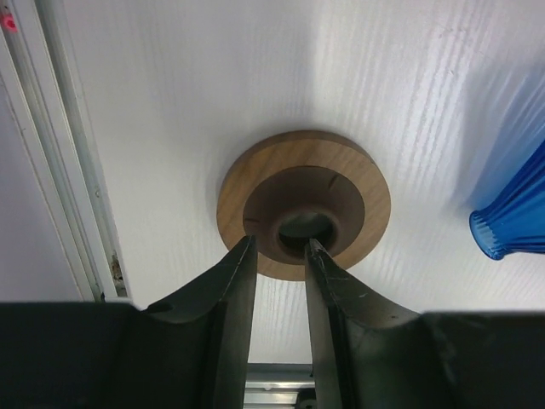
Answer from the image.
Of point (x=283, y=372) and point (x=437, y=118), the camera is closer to point (x=437, y=118).
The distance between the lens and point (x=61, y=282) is 276 mm.
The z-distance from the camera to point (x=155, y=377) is 43 mm.
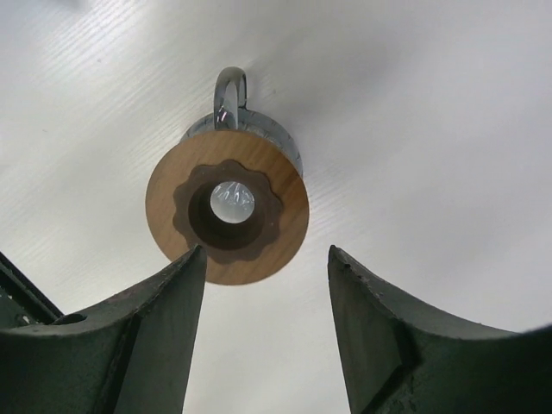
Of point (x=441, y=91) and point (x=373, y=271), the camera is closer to point (x=441, y=91).
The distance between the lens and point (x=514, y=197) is 307 mm.
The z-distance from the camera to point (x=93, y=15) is 265 mm.
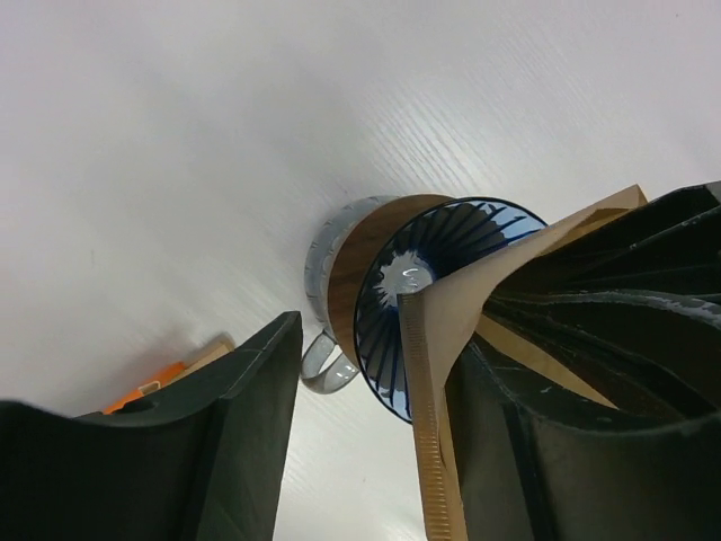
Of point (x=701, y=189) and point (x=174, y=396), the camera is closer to point (x=174, y=396).
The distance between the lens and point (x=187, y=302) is 299 mm.
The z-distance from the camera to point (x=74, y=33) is 261 mm.
